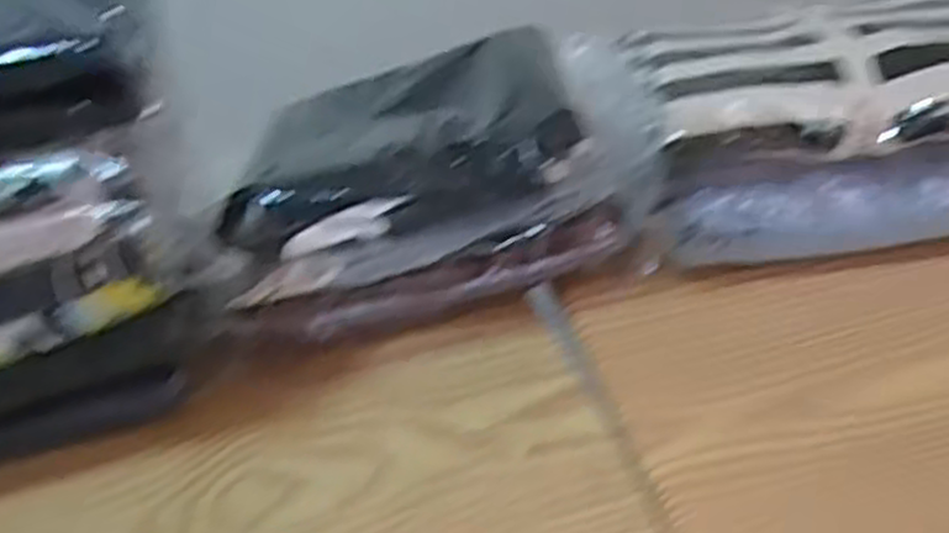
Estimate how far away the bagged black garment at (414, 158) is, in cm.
55.2
